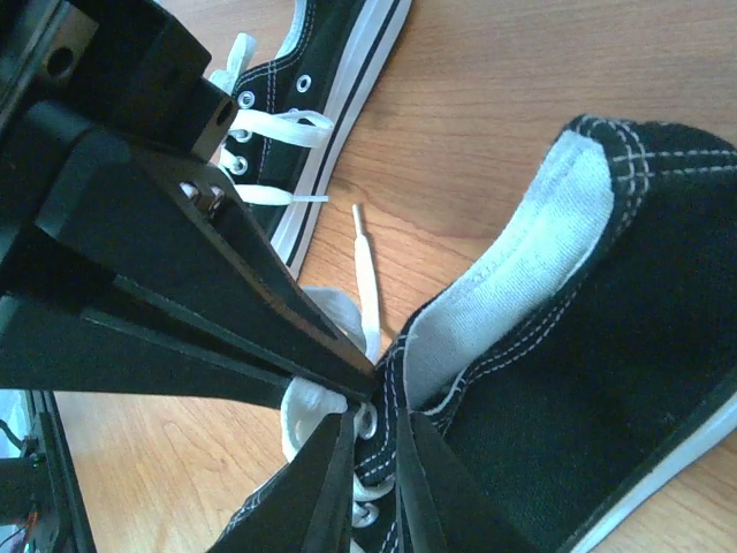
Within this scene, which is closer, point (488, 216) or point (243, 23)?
point (488, 216)

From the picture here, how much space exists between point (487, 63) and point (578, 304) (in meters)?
0.132

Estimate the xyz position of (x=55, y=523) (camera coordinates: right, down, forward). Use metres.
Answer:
(-0.280, 0.221, 0.399)

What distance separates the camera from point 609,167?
0.079m

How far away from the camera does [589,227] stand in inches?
3.83

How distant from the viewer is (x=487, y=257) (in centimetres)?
11.3

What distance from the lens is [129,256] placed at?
8.1 cm

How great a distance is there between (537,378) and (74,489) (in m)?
0.472

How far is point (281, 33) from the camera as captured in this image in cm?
33.7

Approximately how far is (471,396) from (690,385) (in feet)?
0.171

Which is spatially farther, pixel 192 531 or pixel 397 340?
pixel 192 531

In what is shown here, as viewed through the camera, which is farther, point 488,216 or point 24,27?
point 488,216

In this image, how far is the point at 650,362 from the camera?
10.1cm

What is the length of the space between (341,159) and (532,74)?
0.356 ft

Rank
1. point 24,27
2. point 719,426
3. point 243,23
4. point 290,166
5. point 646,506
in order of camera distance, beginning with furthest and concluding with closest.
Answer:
1. point 243,23
2. point 290,166
3. point 646,506
4. point 719,426
5. point 24,27

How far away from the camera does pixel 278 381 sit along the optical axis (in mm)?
103

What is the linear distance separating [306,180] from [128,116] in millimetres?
140

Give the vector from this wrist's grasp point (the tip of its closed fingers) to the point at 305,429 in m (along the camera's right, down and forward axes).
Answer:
(-0.016, 0.002, 0.009)

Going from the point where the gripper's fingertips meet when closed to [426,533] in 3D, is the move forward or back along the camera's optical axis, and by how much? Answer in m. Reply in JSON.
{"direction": "back", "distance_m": 0.043}

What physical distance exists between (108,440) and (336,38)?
0.366m

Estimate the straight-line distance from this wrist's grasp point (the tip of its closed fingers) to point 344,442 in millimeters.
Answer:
19

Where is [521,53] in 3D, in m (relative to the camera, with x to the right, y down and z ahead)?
(0.062, -0.091, 0.183)

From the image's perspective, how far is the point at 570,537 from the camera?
0.108 m

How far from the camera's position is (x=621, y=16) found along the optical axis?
15.8 cm

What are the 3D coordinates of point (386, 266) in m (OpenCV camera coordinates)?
(0.008, -0.004, 0.208)

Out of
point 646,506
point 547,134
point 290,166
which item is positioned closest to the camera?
point 646,506

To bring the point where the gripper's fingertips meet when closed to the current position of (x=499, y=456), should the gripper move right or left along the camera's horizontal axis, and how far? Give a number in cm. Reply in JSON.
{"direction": "right", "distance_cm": 3.4}
